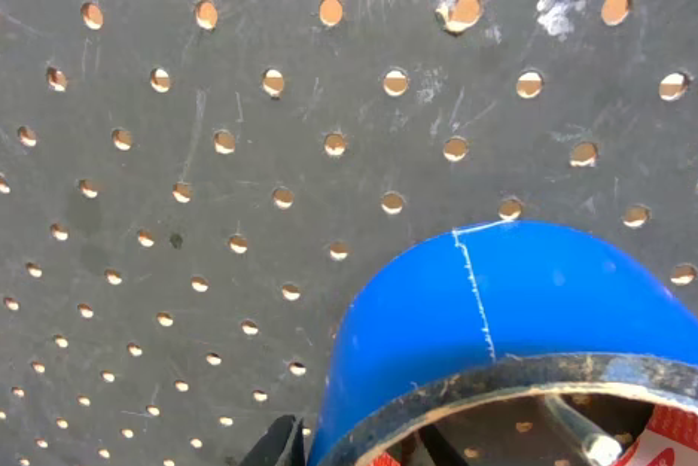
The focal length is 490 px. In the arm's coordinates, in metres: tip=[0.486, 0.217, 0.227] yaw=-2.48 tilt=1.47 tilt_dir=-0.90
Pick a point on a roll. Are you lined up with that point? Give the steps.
Roll: at (518, 322)
Going straight down, the gripper lands at: (353, 422)
Error right in the image ≈ 0.027 m
Error up in the image ≈ -0.007 m (measured parallel to the ground, though from here the point appears above the landing spot)
Image right, in the arm's axes = (cos(yaw), sin(yaw)) = (cos(-2.48), sin(-2.48)) = (-0.789, -0.614)
Image up, in the arm's axes = (-sin(yaw), cos(yaw)) = (0.614, -0.789)
Move = error right × image right + error up × image up = 0.027 × (-0.789, -0.614) + (-0.007) × (0.614, -0.789) = (-0.026, -0.011) m
Goal = tip + move = (0.486, 0.217) + (-0.026, -0.011) = (0.460, 0.206) m
Distance to move = √((-0.026)² + (-0.011)²) = 0.028 m
Lined up (within 0.02 m)? 0.028 ≥ 0.02, so no
